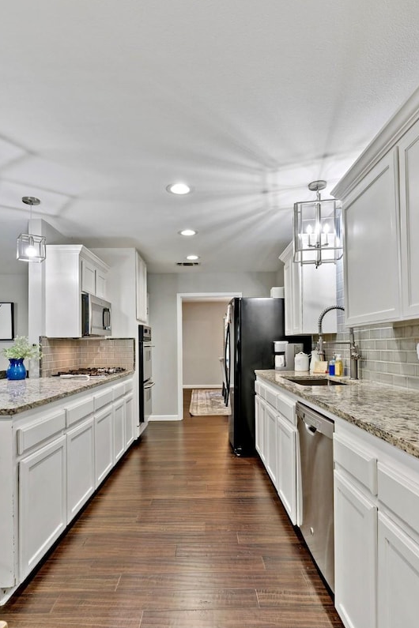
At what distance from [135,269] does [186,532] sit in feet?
10.5

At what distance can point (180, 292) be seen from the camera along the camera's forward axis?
21.2 feet

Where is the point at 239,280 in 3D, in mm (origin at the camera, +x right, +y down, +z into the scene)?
(490, -547, 6509)

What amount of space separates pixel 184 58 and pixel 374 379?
216 centimetres

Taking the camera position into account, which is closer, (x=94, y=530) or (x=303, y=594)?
(x=303, y=594)

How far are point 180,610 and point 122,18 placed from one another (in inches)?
94.7

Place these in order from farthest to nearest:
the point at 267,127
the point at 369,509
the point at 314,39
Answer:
the point at 267,127 > the point at 314,39 > the point at 369,509

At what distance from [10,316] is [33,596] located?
5.52 m

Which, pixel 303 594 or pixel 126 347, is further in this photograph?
pixel 126 347

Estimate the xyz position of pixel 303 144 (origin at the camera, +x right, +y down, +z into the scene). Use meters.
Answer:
(0.57, -1.02, 2.39)

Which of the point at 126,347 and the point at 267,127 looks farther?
the point at 126,347

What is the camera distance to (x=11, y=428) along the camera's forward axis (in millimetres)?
1776

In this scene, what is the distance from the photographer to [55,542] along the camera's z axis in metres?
2.24

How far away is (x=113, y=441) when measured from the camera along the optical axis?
11.8 ft

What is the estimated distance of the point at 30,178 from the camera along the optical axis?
9.20ft

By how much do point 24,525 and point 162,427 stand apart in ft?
12.6

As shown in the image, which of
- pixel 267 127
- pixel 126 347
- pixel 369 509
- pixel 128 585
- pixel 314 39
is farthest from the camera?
pixel 126 347

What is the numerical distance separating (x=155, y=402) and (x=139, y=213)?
3468 mm

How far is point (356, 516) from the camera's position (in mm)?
1376

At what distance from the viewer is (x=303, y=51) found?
5.41 feet

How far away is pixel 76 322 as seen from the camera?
371 centimetres

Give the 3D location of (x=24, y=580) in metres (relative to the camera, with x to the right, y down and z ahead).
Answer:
(-0.90, 1.30, 1.86)

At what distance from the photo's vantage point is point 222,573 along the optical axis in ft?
6.43
